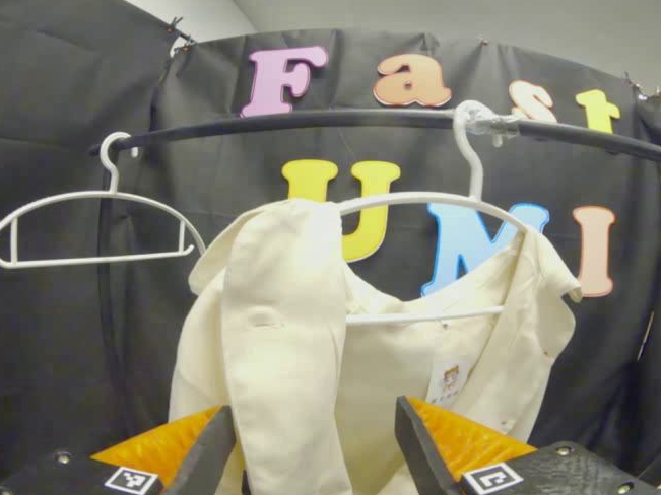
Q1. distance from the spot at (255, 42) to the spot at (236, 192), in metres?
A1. 0.703 meters

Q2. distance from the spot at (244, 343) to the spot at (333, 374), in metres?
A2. 0.051 meters

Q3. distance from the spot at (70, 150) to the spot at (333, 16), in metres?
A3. 2.548 meters

